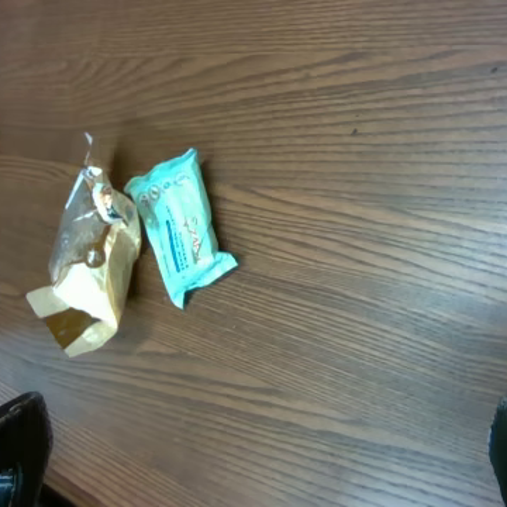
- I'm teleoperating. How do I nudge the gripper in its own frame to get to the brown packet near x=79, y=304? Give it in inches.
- Shift 6.9 in left, 5.8 in down and 11.3 in forward.
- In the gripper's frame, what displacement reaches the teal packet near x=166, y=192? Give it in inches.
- The TCP reaches the teal packet near x=166, y=192 after a tool-frame translation of 3.7 in left, 2.0 in down and 12.8 in forward.
